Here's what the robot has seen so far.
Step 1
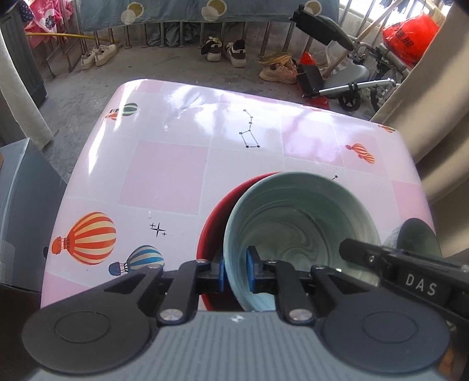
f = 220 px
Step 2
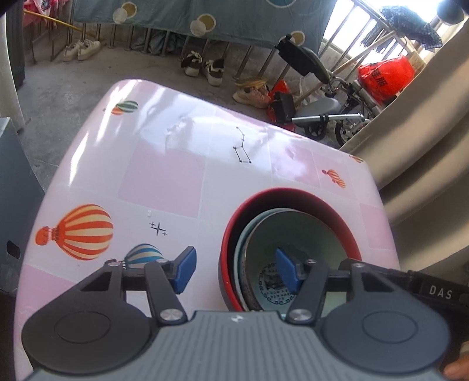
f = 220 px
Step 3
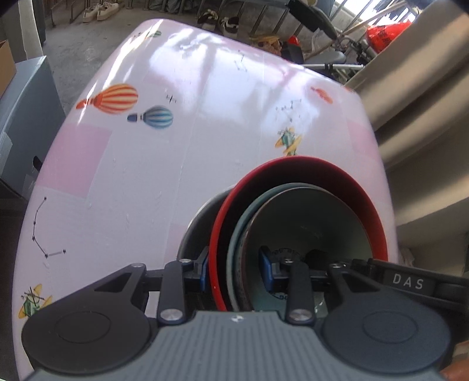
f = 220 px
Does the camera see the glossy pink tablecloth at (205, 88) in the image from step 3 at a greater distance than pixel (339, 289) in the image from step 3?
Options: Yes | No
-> Yes
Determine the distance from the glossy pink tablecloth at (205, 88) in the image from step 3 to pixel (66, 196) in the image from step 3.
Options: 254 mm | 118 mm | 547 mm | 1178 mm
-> 254 mm
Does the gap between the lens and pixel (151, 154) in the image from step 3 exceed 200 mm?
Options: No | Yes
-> Yes
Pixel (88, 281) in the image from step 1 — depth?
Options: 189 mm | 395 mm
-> 189 mm
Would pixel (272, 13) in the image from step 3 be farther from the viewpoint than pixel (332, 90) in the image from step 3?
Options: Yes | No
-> Yes
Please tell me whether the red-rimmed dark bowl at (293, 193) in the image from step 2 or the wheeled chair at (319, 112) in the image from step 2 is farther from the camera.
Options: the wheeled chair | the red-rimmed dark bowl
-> the wheeled chair
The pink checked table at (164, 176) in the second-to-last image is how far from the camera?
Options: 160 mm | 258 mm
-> 258 mm
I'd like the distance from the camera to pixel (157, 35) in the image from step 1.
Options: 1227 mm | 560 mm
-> 1227 mm
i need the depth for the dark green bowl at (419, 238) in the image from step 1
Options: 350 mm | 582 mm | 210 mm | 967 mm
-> 210 mm
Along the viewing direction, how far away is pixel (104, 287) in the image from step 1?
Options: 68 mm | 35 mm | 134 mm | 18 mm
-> 68 mm
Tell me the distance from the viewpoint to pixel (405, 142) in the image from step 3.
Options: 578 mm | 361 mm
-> 578 mm
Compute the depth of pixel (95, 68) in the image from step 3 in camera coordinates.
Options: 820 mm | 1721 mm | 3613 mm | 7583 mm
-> 820 mm
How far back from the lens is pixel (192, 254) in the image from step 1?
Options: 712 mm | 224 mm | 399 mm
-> 224 mm
